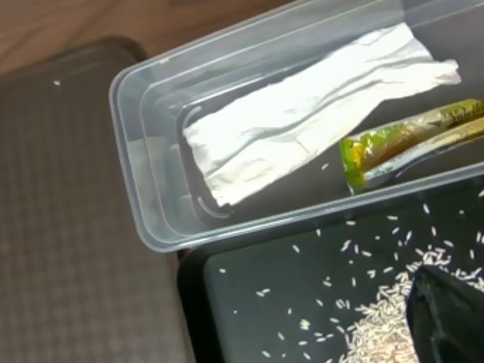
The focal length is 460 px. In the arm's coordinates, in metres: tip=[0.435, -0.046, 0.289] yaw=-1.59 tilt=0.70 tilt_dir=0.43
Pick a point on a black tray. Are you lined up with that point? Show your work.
Black tray: pixel (239, 319)
Spot straight below the gripper: (305, 246)
Offset right in the picture ≈ -0.055 m
Offset up in the picture ≈ -0.060 m
Picture right, in the arm's axes = (cos(yaw), sin(yaw)) = (cos(-1.59), sin(-1.59)) = (-0.019, -1.000)
Picture up, in the arm's axes = (-sin(yaw), cos(yaw)) = (1.000, -0.019)
Move = offset right * picture right + offset up * picture up = -0.055 * (-0.019, -1.000) + (-0.060) * (1.000, -0.019) = (-0.059, 0.056) m
Goal = tip + move = (0.435, -0.046) + (-0.059, 0.056) = (0.376, 0.010) m
Length of the move = sqrt((-0.059)^2 + 0.056^2) = 0.081 m
Lined up (within 0.02 m)? 0.081 >= 0.02, so no
